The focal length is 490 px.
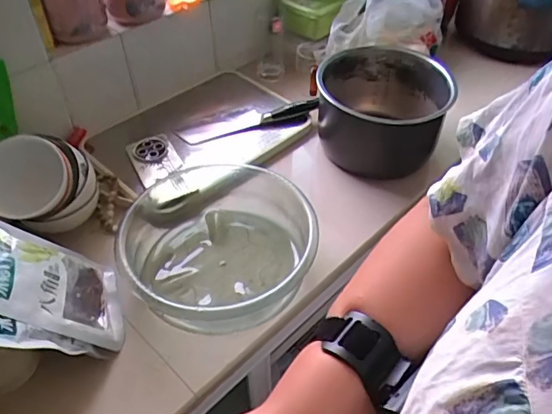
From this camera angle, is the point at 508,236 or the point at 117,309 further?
the point at 117,309

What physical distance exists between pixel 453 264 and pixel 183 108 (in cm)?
81.8

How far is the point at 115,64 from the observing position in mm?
900

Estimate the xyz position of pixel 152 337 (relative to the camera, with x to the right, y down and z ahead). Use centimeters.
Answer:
(-16.2, 17.2, 65.0)

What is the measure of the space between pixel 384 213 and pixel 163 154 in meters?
0.421

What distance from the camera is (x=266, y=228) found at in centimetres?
79.0

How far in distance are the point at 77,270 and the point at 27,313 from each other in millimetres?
144

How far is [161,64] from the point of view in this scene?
3.628 feet

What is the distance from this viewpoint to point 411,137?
2.628 ft

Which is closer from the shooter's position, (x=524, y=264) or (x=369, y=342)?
(x=524, y=264)

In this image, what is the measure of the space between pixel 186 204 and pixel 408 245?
495mm

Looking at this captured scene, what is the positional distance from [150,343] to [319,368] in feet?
1.329

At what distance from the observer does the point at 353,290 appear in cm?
34.2

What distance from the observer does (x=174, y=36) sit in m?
1.009

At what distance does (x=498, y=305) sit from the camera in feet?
0.665

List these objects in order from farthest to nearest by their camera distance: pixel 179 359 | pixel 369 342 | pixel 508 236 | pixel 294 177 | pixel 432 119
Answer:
1. pixel 294 177
2. pixel 432 119
3. pixel 179 359
4. pixel 369 342
5. pixel 508 236

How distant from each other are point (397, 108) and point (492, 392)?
0.918m

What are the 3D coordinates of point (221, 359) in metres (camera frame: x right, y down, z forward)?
(-0.070, 0.196, 0.635)

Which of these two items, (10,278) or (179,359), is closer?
(10,278)

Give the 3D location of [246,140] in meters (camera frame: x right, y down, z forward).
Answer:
(-0.056, -0.125, 0.928)

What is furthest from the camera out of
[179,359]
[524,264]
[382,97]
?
[382,97]

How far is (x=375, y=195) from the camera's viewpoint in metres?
0.898

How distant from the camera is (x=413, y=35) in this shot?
110.2 cm
